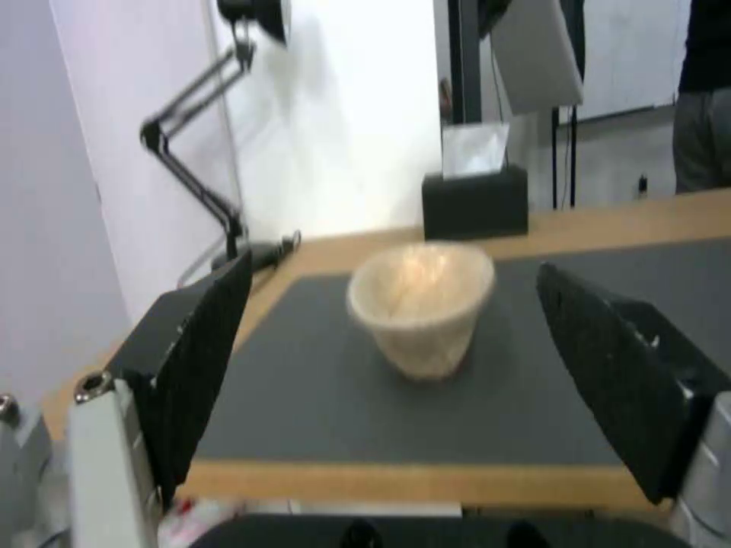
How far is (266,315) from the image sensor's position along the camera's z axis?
0.567 meters

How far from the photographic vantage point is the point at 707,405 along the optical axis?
69 millimetres

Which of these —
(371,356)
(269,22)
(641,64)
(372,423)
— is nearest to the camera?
(372,423)

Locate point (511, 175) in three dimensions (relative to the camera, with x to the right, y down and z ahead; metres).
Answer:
(0.276, -0.142, 0.697)

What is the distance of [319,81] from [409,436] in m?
0.734

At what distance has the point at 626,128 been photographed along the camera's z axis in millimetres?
2628

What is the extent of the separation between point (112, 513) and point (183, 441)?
0.030 m

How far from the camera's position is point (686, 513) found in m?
0.073

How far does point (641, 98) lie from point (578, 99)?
123.3 cm

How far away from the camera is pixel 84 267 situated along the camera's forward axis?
0.954 m

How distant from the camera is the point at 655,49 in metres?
2.409

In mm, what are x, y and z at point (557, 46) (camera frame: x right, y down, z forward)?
(861, -770, 1644)

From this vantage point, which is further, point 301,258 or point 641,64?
point 641,64

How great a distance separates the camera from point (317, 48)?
86.2 cm

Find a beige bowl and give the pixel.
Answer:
(421, 306)

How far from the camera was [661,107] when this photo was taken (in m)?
2.542

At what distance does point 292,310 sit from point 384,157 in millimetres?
433

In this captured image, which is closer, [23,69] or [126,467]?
[126,467]
